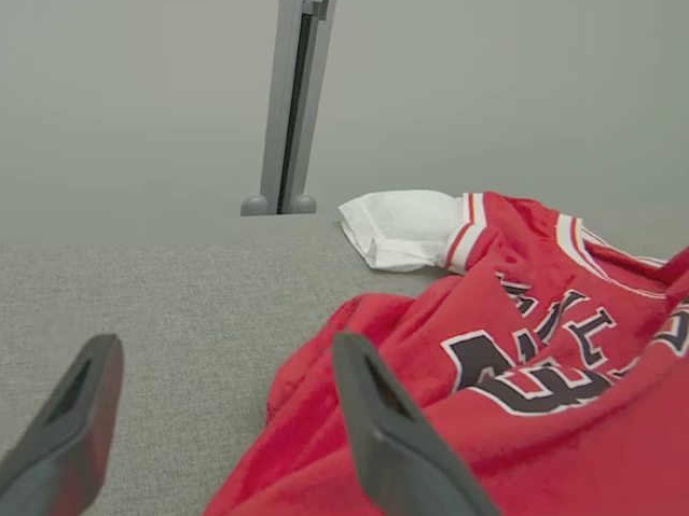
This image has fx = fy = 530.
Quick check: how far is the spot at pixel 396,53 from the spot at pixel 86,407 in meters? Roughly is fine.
Approximately 0.74 meters
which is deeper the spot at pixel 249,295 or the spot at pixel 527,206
The spot at pixel 527,206
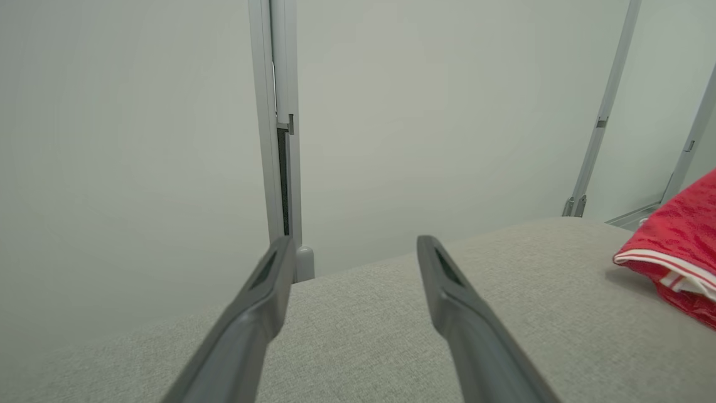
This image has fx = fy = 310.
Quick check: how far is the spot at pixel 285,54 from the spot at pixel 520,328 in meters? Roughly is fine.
Approximately 0.51 meters
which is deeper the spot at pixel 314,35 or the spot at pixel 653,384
The spot at pixel 314,35
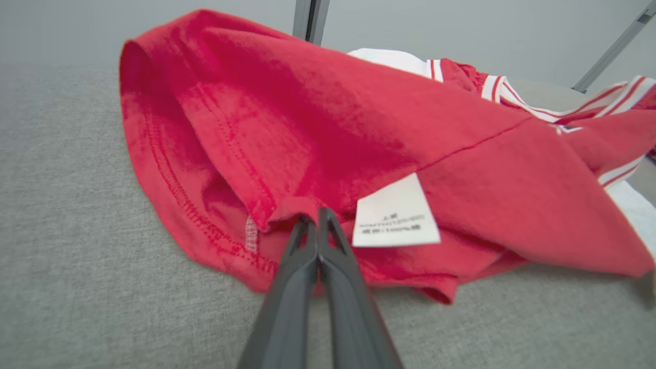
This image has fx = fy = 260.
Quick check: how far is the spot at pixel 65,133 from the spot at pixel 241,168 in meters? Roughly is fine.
Approximately 0.12 meters
